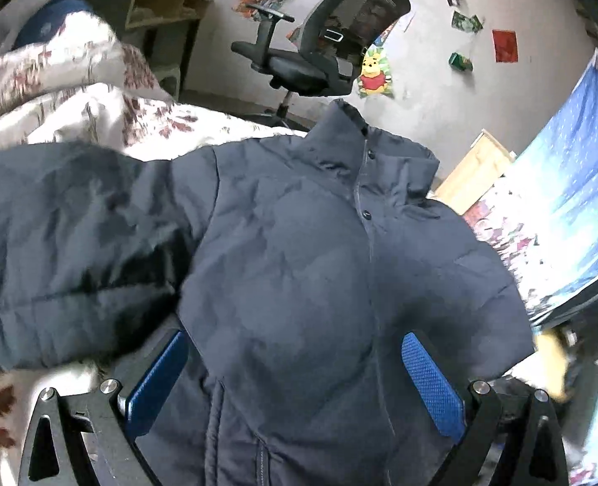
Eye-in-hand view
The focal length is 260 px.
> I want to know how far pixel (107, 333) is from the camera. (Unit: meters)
It's 0.114 meters away.
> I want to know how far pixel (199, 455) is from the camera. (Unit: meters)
It's 0.103 meters away.
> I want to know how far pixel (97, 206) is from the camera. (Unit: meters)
It's 0.147 meters away.
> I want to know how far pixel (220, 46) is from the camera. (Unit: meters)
It's 1.289 meters away.
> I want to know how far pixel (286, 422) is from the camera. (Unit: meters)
It's 0.150 meters away.
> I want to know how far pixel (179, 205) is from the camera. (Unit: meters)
It's 0.233 meters away.
